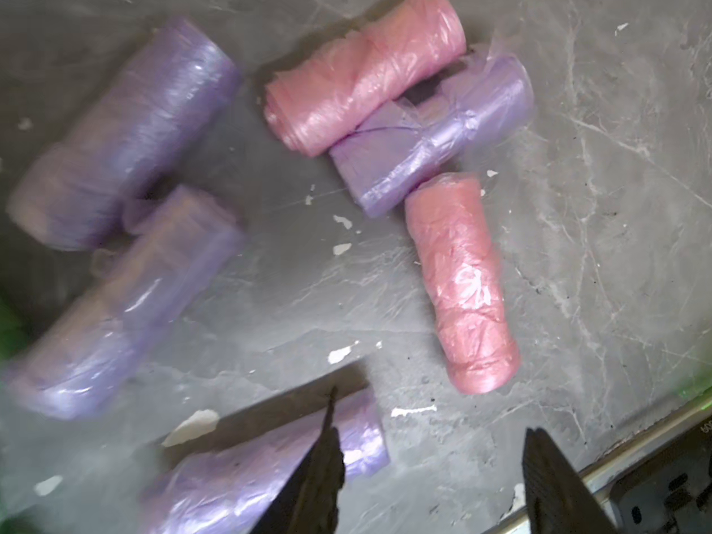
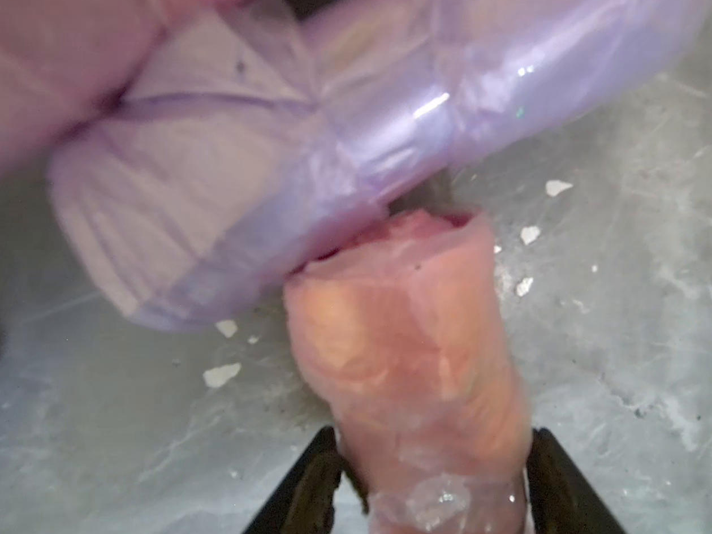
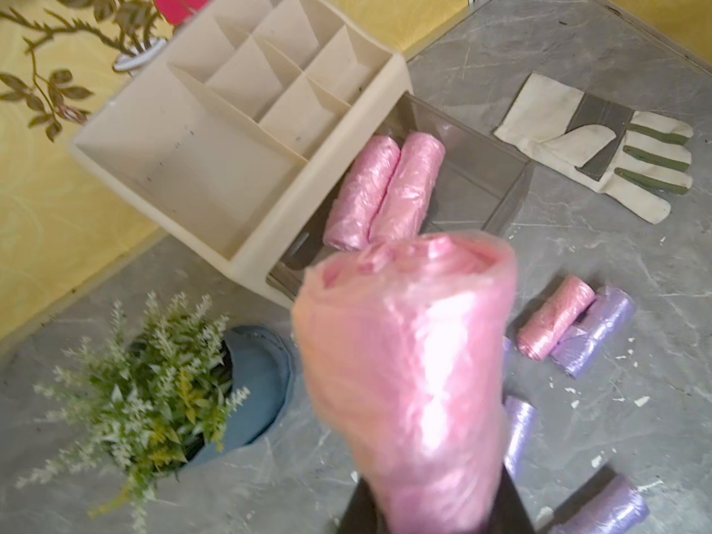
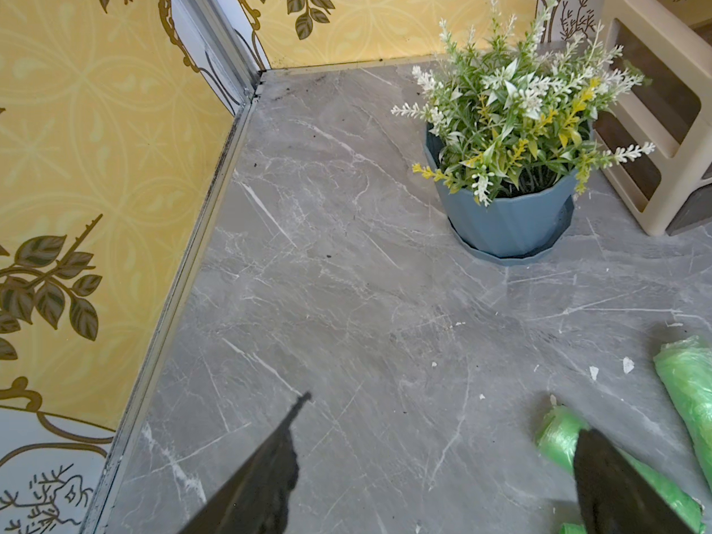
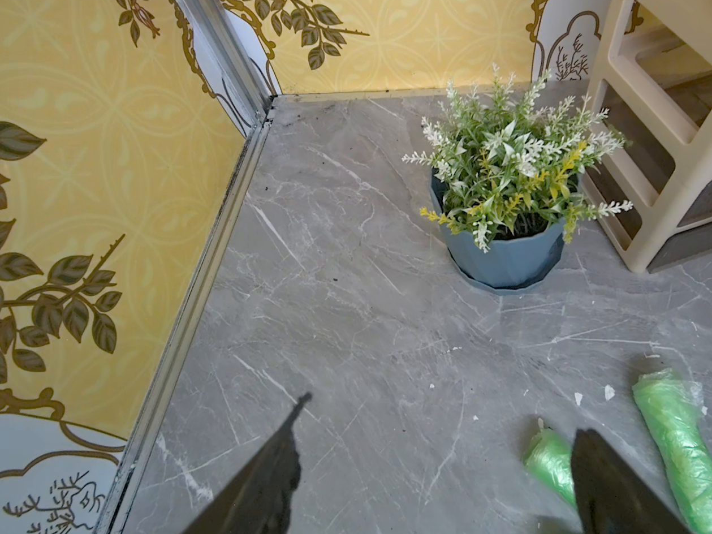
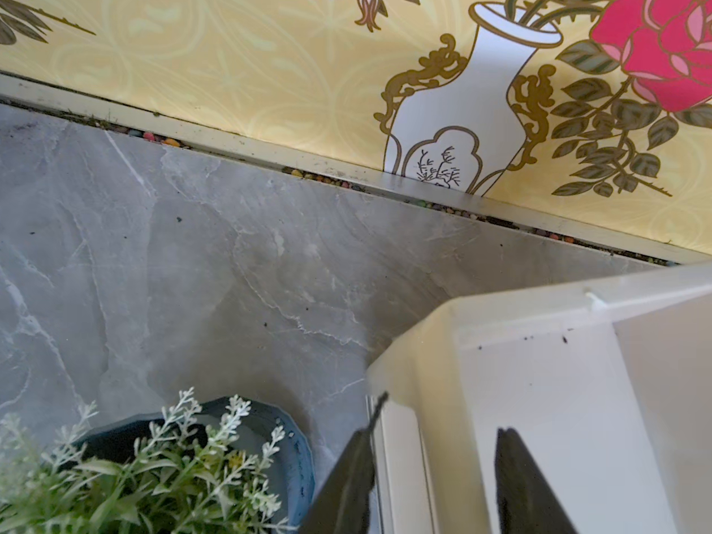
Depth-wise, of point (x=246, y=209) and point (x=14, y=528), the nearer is point (x=14, y=528).
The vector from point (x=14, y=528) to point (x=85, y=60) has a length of 357 mm.
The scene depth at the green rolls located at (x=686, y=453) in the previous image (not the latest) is 266 mm.
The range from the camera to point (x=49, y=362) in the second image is 108 mm.
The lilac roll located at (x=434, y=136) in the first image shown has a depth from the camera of 175 mm.
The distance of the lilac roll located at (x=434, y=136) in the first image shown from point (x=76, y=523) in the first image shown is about 242 mm.
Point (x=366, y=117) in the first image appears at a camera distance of 181 mm.
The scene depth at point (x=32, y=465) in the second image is 119 mm.
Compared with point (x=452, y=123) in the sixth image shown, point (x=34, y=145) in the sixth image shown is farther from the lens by 77 mm.
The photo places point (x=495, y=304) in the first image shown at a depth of 187 mm.
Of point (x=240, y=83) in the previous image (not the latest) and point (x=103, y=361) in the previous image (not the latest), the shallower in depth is point (x=103, y=361) in the previous image (not the latest).
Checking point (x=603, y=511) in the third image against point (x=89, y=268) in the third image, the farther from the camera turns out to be point (x=89, y=268) in the third image.
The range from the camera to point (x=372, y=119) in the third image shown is 297 mm.
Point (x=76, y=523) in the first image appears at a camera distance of 218 mm.
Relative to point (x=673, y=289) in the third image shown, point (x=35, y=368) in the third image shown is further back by 240 mm.
